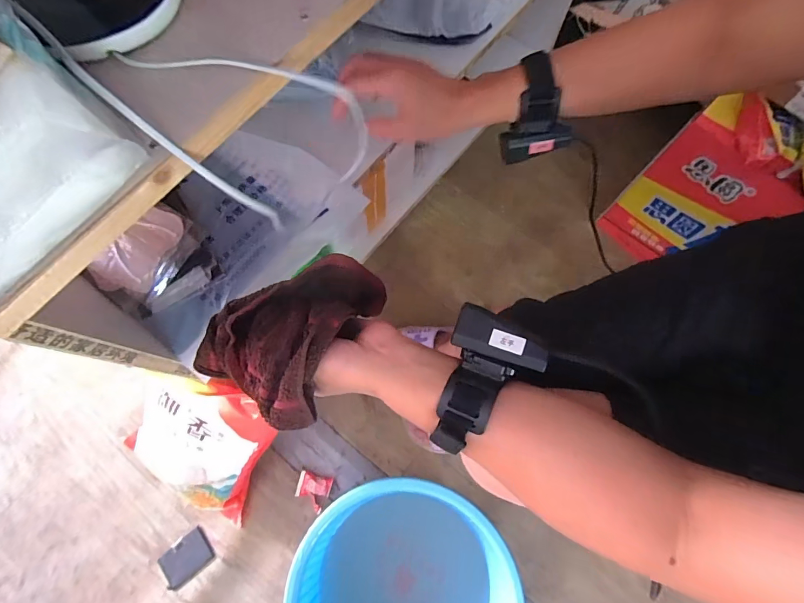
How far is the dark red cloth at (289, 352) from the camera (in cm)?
33.7
